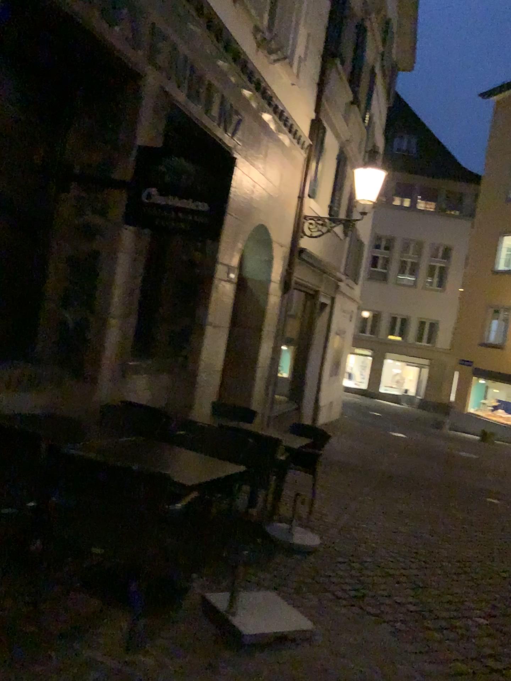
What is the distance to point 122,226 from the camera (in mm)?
4461

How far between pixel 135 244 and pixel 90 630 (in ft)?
9.85

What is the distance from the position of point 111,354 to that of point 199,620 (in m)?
2.28

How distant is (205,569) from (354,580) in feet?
3.29

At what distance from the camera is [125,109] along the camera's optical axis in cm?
434

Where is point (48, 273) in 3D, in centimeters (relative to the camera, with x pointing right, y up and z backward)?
(-162, 46, -442)

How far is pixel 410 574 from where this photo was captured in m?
3.97

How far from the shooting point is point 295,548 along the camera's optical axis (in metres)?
4.15

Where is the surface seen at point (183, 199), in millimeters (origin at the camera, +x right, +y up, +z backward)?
(-509, 960, -4051)

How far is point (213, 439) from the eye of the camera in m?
4.20

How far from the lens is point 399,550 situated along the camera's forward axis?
14.7 ft

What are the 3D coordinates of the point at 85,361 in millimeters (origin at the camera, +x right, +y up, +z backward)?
(-1337, -227, -4453)

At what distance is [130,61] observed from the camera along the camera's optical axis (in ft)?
13.4

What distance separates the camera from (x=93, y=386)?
14.4 ft

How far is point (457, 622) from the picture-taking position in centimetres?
328

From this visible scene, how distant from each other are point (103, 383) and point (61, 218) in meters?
1.34
